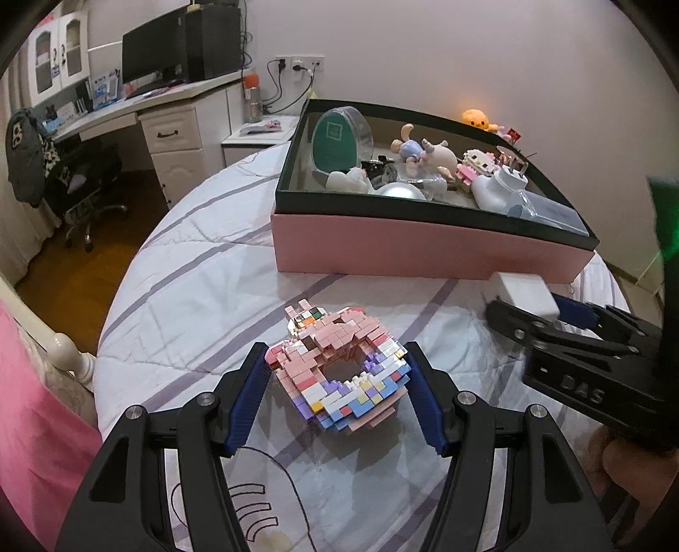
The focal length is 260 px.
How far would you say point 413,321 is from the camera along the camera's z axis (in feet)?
0.489

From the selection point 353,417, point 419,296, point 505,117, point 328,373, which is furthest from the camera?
point 505,117

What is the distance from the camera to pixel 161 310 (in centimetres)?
13.6

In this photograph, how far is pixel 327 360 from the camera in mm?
104

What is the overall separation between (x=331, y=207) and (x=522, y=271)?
0.157 metres

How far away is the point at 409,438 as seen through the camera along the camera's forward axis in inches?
4.13

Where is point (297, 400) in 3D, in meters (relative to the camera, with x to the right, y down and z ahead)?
(-0.013, 0.045, 0.091)

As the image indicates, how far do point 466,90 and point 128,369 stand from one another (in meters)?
1.473

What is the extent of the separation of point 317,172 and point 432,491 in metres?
0.268

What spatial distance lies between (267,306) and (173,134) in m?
1.036

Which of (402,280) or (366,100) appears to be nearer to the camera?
(402,280)

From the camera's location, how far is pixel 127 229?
1.184m

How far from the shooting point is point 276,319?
14.2 centimetres

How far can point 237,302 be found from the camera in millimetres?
146

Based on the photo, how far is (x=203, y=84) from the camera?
67.9 cm

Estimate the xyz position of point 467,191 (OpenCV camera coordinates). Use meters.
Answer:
(0.146, -0.096, 0.248)

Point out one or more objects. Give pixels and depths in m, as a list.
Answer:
- bed (204, 263): 0.163 m
- brick model (340, 374): 0.125 m

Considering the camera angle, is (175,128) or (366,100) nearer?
(175,128)
